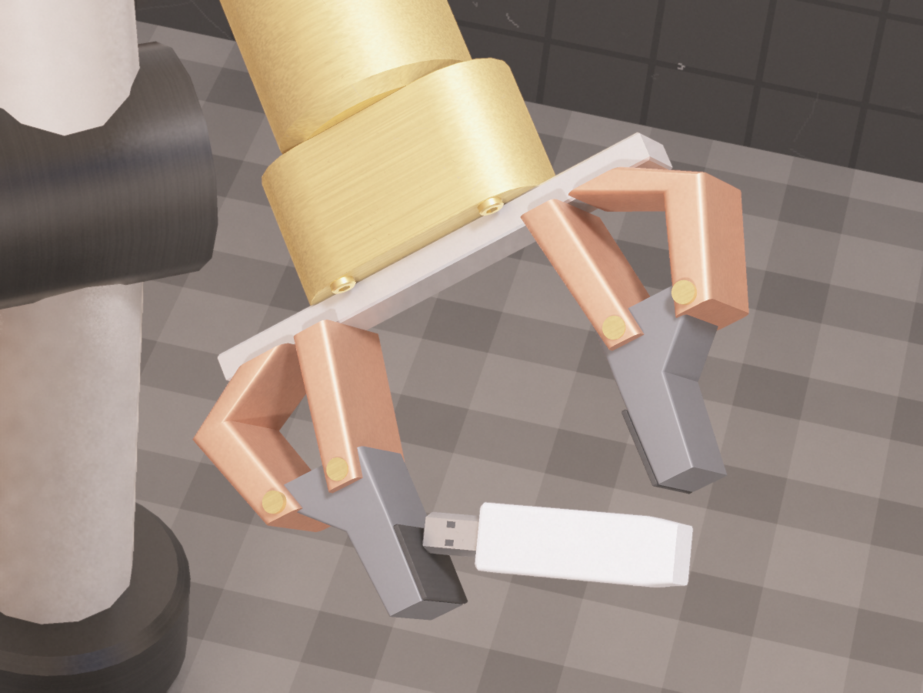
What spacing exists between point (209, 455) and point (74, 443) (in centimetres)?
30.5

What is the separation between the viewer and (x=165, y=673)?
1.00m

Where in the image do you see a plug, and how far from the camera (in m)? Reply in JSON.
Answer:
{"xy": [565, 544], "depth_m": 0.615}

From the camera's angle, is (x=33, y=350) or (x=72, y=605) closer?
(x=33, y=350)

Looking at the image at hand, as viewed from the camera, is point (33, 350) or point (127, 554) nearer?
point (33, 350)

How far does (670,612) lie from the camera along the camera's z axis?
1.06 meters

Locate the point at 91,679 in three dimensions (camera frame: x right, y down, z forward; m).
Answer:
(-0.111, 0.100, 0.976)

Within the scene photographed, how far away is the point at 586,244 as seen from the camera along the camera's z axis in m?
0.61

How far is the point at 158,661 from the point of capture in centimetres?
99.2

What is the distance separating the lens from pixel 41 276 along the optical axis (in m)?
0.88

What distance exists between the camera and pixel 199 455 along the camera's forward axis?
3.605 ft

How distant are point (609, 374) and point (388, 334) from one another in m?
0.08

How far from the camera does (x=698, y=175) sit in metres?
0.60

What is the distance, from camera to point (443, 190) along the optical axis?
2.045ft

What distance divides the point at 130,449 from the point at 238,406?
326 millimetres

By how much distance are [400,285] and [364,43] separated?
4.7 centimetres

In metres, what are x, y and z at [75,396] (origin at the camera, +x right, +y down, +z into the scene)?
(-0.110, 0.014, 0.926)

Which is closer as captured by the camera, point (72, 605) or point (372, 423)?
point (372, 423)
